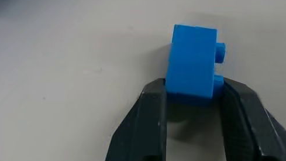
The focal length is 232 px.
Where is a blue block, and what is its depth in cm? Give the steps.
Location: (193, 65)
Opposite edges: (168, 61), (214, 66)
Size in pixels = √((214 - 168)² + (66 - 61)²) = 46 px
Real size ≈ 1.8 cm
Distance = focal length · real size / size in pixels = 232 · 1.8 / 46 = 9.1 cm
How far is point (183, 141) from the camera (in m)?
0.099
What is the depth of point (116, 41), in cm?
12.2
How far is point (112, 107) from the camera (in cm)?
10.8
